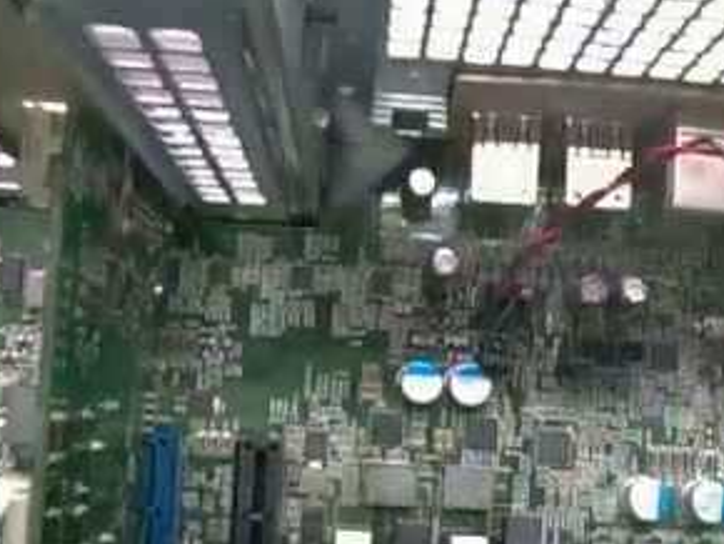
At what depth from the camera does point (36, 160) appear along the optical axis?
0.442ft

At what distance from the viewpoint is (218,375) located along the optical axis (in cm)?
19.7

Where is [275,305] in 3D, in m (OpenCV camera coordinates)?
(-0.017, 0.007, 0.199)

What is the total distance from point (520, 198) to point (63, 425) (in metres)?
0.09

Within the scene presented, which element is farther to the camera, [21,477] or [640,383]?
[640,383]

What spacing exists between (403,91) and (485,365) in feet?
0.19

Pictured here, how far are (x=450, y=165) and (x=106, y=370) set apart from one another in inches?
3.09

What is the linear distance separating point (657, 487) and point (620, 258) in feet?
0.15

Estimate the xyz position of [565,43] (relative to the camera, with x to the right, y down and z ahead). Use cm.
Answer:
(3.2, -3.5, 15.5)

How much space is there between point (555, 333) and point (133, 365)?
0.271 ft

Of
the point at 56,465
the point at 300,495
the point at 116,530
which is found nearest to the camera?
the point at 56,465

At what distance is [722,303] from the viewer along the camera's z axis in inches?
7.82

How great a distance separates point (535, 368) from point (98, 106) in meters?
0.10

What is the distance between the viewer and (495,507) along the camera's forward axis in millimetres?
192

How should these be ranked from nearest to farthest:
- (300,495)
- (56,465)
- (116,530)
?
(56,465) < (116,530) < (300,495)

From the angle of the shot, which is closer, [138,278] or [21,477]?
[21,477]

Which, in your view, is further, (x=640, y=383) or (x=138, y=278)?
(x=640, y=383)

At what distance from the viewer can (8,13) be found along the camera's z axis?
0.346ft

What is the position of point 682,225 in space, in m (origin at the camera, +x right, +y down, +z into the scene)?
(0.061, -0.009, 0.185)

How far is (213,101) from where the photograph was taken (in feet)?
0.42

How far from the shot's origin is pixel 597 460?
0.19 metres

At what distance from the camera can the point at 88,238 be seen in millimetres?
139

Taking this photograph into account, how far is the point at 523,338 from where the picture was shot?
0.20 meters
